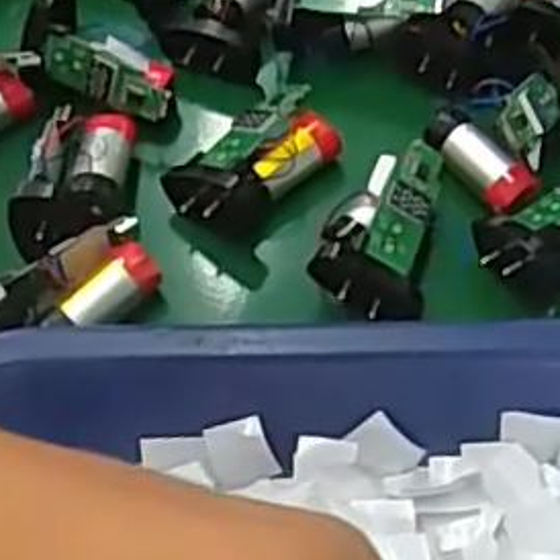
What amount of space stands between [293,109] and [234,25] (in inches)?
1.56

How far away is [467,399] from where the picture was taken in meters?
0.285

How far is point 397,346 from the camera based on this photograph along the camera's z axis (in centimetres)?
28.2

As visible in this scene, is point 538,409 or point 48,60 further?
point 48,60

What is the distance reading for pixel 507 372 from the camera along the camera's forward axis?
282 mm

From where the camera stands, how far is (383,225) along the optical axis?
0.313 meters

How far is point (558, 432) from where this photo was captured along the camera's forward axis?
28.5 centimetres

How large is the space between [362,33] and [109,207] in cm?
10.1

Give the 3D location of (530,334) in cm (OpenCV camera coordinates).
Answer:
(6.3, 1.4, 28.1)

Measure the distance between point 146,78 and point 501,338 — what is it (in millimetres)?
135

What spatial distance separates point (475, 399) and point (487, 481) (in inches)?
0.81

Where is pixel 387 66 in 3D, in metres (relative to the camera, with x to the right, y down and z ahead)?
(0.035, -0.070, 0.369)

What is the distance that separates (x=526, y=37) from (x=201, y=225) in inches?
4.52

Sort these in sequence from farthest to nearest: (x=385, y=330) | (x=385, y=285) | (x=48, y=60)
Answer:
(x=48, y=60)
(x=385, y=285)
(x=385, y=330)

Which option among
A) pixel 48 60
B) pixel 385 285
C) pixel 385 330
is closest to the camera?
pixel 385 330

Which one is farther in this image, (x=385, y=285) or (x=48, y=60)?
(x=48, y=60)

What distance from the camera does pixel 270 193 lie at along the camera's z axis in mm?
336

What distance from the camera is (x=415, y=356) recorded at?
0.282 meters

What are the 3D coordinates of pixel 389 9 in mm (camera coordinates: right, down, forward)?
(34, -84, 348)

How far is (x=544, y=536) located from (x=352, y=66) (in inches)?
6.70

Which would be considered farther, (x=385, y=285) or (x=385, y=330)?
(x=385, y=285)

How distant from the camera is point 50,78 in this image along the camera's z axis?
35.3 cm

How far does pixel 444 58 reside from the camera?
0.352 metres
